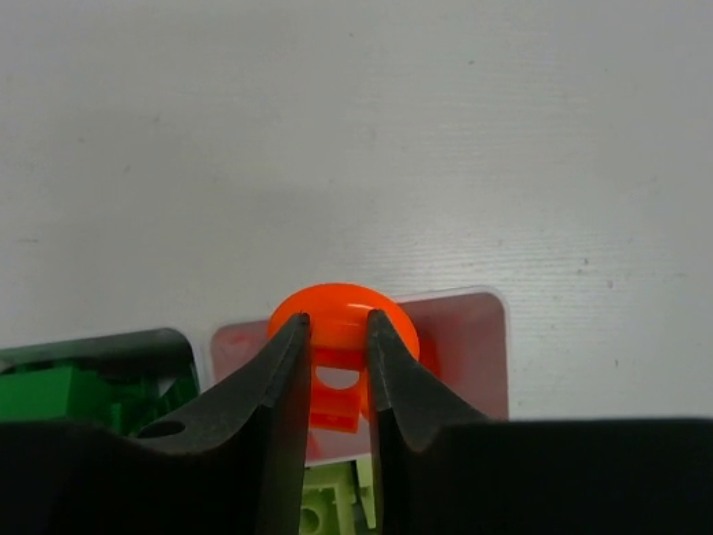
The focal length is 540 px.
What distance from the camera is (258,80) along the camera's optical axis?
32.2cm

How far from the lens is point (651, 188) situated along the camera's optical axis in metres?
0.318

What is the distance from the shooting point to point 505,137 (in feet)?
1.052

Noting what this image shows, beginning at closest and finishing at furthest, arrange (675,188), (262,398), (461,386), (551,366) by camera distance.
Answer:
(262,398) → (461,386) → (551,366) → (675,188)

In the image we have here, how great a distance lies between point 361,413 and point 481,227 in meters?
0.177

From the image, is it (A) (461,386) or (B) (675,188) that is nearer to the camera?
(A) (461,386)

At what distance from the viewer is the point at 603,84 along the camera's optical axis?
1.078 ft

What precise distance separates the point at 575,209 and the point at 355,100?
5.67 inches

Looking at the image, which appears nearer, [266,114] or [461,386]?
[461,386]

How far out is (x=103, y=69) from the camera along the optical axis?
0.320 meters

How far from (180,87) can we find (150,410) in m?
0.186

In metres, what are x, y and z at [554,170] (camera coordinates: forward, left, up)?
(0.318, -0.117, 0.057)

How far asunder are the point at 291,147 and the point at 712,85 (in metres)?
0.264

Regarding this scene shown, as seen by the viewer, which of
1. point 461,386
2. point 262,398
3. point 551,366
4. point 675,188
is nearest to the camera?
point 262,398

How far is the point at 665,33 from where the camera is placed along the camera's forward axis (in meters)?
0.336

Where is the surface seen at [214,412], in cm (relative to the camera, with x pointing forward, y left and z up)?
(8.2, 2.1, -2.2)

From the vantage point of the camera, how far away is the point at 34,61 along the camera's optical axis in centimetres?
32.0

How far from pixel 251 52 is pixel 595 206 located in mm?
225

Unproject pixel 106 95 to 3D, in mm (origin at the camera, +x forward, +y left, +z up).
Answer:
(318, 149, 102)

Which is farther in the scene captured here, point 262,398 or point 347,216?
point 347,216

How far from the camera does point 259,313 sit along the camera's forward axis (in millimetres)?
299

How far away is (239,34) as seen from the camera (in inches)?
12.86

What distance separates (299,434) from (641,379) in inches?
9.89
